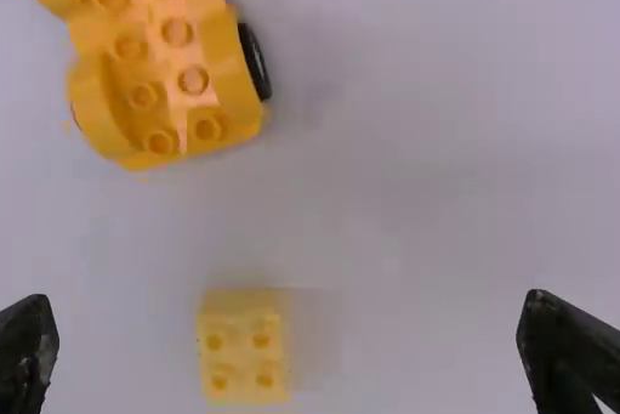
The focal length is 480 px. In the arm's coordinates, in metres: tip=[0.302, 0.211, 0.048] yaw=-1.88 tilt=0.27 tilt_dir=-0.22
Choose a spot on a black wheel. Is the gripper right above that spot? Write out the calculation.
Black wheel: pixel (252, 54)
Spot straight below the gripper: (294, 200)
Gap right in the image ≈ -0.013 m
Gap up in the image ≈ 0.053 m
Image right, in the arm's axes = (cos(yaw), sin(yaw)) = (cos(-1.88), sin(-1.88)) = (-0.304, -0.953)
Image up, in the arm's axes = (-sin(yaw), cos(yaw)) = (0.953, -0.304)
Move = gap right · image right + gap up · image up = -0.013 · (-0.304, -0.953) + 0.053 · (0.953, -0.304) = (0.054, -0.004) m
Target = tip + move = (0.302, 0.211) + (0.054, -0.004) = (0.356, 0.207) m
Distance to move = √(0.054² + (-0.004)²) = 0.054 m
Lined up (within 0.02 m)? 0.054 ≥ 0.02, so no
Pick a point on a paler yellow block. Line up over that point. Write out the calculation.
Paler yellow block: pixel (242, 324)
Spot straight below the gripper: (294, 200)
Gap right in the image ≈ -0.018 m
Gap up in the image ≈ -0.038 m
Image right, in the arm's axes = (cos(yaw), sin(yaw)) = (cos(-1.88), sin(-1.88)) = (-0.304, -0.953)
Image up, in the arm's axes = (-sin(yaw), cos(yaw)) = (0.953, -0.304)
Move = gap right · image right + gap up · image up = -0.018 · (-0.304, -0.953) + (-0.038) · (0.953, -0.304) = (-0.031, 0.029) m
Target = tip + move = (0.302, 0.211) + (-0.031, 0.029) = (0.271, 0.240) m
Distance to move = √((-0.031)² + 0.029²) = 0.042 m
Already lined up (within 0.02 m)? 0.042 ≥ 0.02, so no
